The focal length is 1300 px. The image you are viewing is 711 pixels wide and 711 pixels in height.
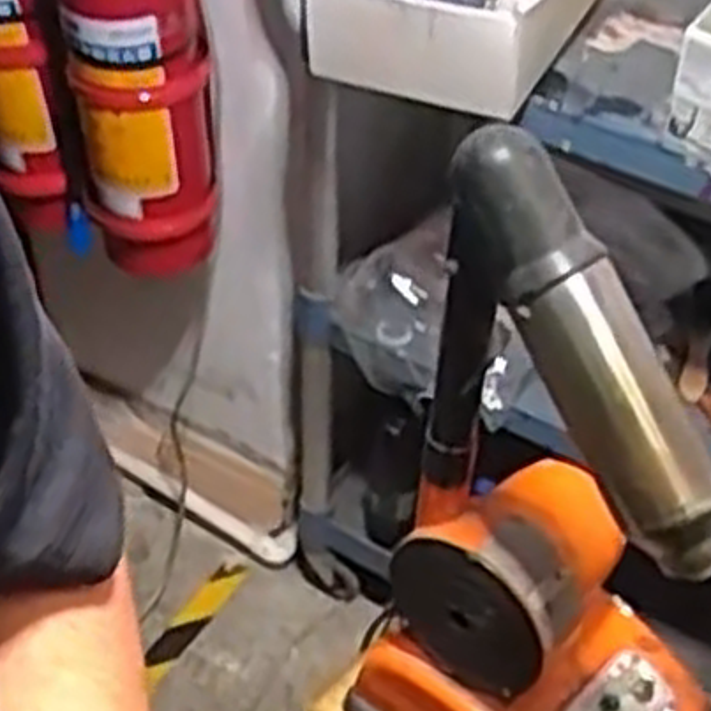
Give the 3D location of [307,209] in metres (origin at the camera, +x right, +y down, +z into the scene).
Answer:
(-0.050, -0.151, 1.348)

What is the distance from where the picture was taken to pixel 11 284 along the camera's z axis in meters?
0.338

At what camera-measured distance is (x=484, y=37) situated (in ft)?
3.400

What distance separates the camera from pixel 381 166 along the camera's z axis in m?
1.495

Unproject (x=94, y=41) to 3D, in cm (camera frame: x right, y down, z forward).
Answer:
(-24.3, -29.2, 121.1)

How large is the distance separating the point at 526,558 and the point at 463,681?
0.432 feet

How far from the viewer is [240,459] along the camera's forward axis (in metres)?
1.740

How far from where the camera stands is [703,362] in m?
1.437

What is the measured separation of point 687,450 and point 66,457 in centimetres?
44.8

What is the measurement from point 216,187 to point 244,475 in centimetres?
47.7

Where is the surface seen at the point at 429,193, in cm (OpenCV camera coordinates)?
(8.3, -18.2, 146.2)

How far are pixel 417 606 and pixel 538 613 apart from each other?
0.340 feet

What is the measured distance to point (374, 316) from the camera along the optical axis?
1.368 meters

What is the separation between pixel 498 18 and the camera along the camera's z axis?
102.8 centimetres

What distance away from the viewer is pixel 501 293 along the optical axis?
0.739m

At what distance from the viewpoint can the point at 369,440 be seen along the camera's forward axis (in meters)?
1.535
